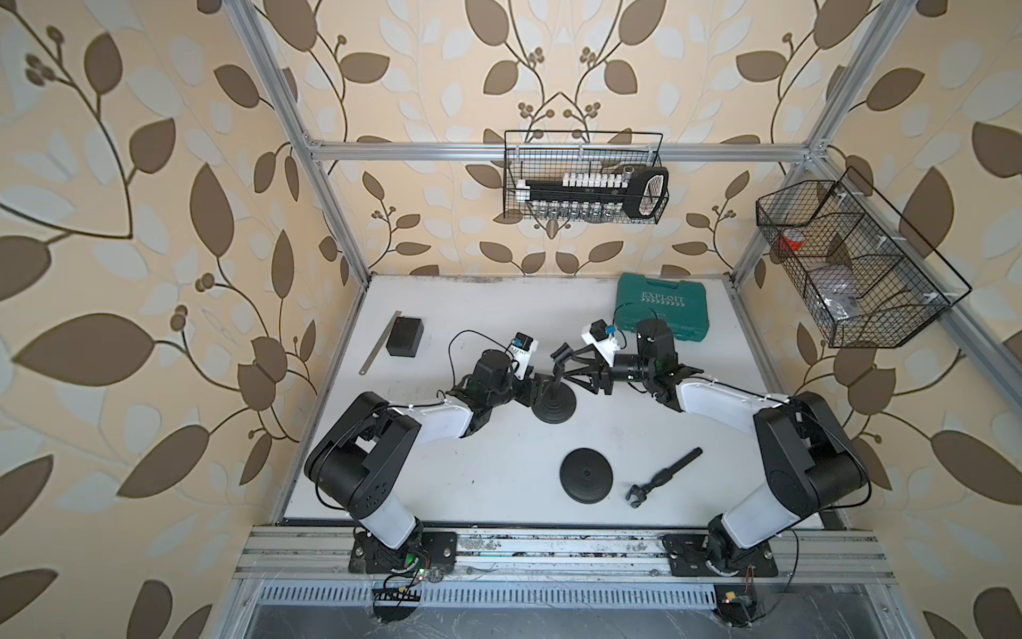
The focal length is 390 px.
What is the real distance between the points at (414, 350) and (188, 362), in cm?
47.7
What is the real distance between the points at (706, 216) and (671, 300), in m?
0.255
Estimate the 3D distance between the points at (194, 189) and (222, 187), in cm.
6.7
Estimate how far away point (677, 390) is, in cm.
66.3
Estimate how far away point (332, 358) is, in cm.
109.7
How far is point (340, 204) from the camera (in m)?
1.072
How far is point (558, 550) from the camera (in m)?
0.761
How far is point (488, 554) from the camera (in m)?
0.761
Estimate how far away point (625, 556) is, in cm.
76.2
